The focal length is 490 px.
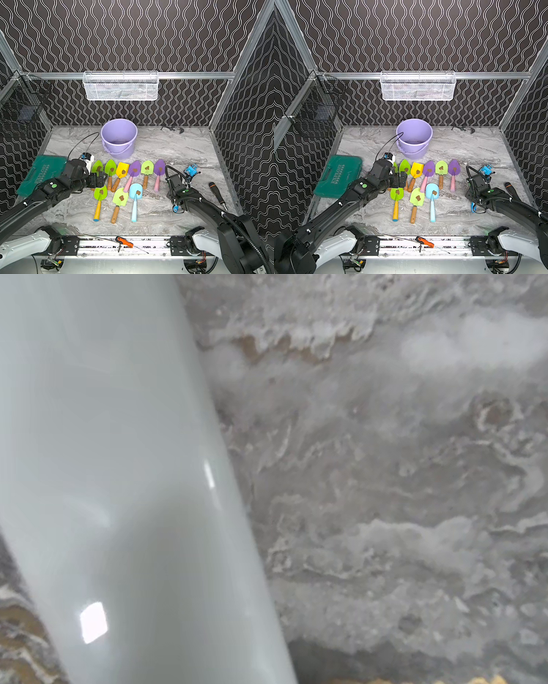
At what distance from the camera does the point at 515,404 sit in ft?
0.36

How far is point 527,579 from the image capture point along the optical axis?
0.338 feet

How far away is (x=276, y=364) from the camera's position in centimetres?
11.3

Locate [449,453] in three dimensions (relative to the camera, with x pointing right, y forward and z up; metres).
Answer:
(0.037, 0.108, 0.004)

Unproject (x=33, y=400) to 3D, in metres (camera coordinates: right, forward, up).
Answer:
(-0.041, 0.084, 0.012)

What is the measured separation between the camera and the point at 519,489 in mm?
106

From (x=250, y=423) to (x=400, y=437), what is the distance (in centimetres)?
3.2

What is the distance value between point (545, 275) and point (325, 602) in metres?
0.08

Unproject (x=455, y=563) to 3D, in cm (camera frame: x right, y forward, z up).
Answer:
(3.8, 10.4, -1.7)

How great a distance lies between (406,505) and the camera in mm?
107

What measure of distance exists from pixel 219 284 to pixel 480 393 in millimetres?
61

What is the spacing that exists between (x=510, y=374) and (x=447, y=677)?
61 mm

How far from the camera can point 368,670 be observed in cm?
10.2

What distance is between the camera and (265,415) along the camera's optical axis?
0.366 feet

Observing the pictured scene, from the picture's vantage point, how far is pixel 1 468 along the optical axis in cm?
8.3

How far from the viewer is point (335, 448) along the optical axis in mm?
110

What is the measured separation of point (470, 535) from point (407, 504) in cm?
1.4
